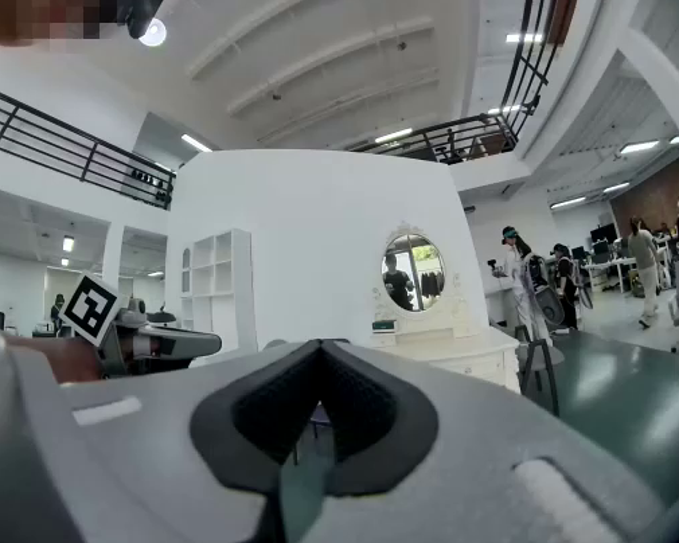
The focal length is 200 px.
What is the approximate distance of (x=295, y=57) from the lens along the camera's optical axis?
2.86 metres

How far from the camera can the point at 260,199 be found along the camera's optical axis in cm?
195.9

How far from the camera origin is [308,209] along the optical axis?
5.702 feet

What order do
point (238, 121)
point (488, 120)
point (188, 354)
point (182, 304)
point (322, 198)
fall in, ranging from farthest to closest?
point (238, 121) > point (488, 120) > point (182, 304) > point (322, 198) > point (188, 354)

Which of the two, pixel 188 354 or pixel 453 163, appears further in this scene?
pixel 453 163

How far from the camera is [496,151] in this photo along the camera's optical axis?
8.281 ft

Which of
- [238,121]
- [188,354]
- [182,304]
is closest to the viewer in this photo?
[188,354]

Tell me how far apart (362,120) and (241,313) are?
18.908 feet

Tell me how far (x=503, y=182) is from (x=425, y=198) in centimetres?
215.5

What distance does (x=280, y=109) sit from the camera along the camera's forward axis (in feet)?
13.41

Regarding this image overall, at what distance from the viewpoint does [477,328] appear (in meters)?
1.15

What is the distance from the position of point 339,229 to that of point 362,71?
4.57 m

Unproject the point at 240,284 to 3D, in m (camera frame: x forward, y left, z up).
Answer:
(1.771, 0.921, -0.135)

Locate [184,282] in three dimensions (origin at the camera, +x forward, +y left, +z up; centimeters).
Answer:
(197.5, 176.1, -17.7)

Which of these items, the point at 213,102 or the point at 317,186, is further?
the point at 213,102

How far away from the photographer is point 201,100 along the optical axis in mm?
3065

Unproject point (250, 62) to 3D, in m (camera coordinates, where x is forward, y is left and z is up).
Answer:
(2.730, 1.831, 4.402)

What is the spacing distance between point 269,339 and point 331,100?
18.017 feet

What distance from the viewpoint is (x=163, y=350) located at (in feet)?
0.58

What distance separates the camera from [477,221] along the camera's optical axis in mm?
3338

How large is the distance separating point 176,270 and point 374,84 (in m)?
5.79

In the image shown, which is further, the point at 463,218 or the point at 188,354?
the point at 463,218

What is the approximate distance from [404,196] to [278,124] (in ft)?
16.93
